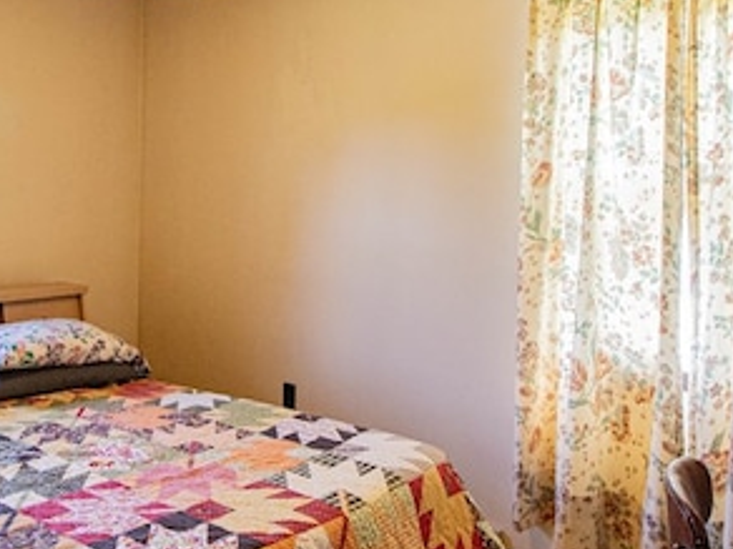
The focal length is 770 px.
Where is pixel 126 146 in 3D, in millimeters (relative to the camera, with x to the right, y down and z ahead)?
(-1325, -706, 4088)

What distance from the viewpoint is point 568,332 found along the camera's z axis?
285 centimetres

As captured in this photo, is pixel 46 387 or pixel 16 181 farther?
pixel 16 181

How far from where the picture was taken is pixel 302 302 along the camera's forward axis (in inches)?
143

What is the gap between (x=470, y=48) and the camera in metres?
3.09

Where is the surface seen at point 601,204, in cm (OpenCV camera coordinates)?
(80, -25, 280)

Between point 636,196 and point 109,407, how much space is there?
1970 mm

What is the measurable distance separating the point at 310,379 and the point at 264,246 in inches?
26.6

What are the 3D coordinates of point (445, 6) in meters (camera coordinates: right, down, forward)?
(0.31, -1.09, 3.13)

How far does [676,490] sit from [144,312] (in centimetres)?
319

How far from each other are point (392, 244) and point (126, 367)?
1.22m

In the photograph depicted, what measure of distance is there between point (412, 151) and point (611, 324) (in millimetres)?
1042

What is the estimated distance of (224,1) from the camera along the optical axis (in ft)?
12.4

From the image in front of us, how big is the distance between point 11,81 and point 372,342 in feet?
6.89

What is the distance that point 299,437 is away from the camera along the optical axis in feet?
8.06

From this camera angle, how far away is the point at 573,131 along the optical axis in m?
2.84

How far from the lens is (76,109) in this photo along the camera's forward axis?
3796mm

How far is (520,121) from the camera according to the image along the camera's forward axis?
2.98m

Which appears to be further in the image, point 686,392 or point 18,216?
point 18,216

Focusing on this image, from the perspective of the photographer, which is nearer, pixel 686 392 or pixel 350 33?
pixel 686 392

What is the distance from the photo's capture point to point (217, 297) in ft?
12.9
